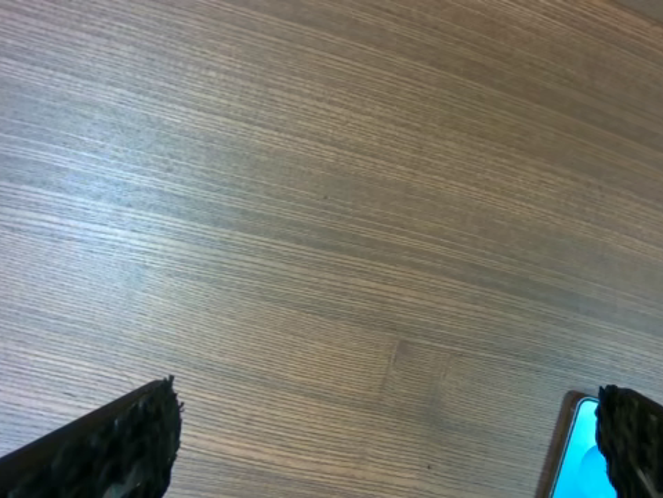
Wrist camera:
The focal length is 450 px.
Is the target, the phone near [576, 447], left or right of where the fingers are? right
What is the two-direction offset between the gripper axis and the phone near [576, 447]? right: 12.7 cm, down: 19.1 cm
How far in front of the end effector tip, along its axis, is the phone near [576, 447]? 15.1 cm
